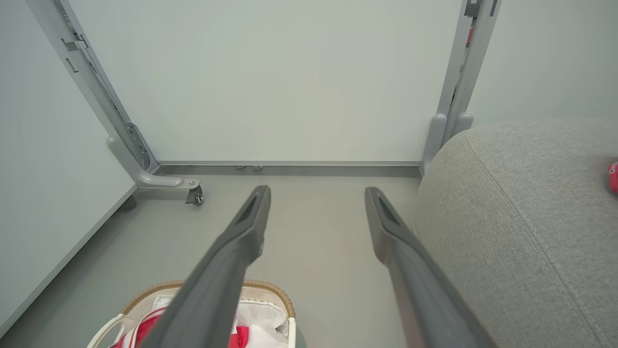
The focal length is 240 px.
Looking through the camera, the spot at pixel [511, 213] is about 25.7 cm away.
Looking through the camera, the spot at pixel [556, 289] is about 19.2 cm away.
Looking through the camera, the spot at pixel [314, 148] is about 75.4 cm away.
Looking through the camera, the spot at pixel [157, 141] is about 81.0 cm away.
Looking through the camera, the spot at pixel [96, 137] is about 62.4 cm away.
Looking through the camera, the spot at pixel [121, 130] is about 74.5 cm away.
